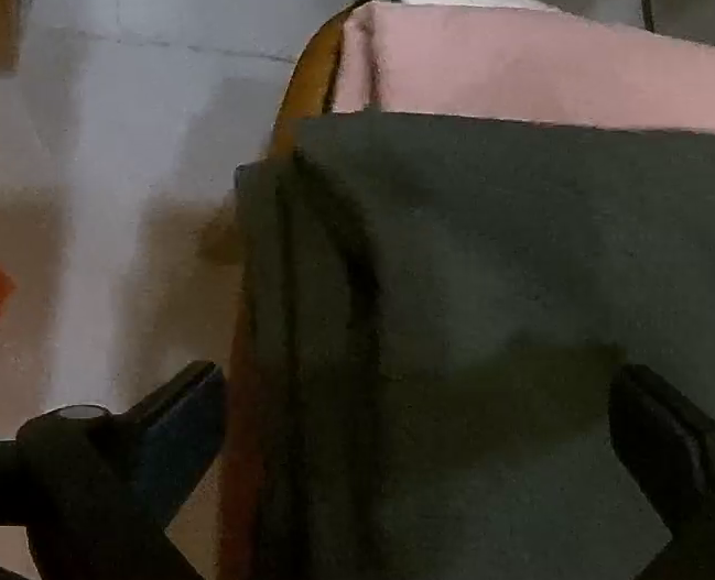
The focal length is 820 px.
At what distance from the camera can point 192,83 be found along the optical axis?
2.405 ft

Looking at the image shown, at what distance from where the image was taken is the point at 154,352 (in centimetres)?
70.0

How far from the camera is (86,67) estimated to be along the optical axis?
70.5 centimetres

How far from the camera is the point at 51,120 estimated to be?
69.2 centimetres

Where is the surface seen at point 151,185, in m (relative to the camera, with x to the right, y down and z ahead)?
(-0.184, -0.089, 0.714)

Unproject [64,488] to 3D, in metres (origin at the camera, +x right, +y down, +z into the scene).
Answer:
(-0.030, 0.021, 0.080)

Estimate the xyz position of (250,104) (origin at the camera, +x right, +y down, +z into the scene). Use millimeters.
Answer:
(-100, -170, 746)

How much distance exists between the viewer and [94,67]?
27.87 inches

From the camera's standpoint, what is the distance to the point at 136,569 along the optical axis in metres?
0.069

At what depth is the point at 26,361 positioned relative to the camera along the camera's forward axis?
0.666 m

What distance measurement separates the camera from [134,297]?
70.0 cm

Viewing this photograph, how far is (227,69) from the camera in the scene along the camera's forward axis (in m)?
0.744
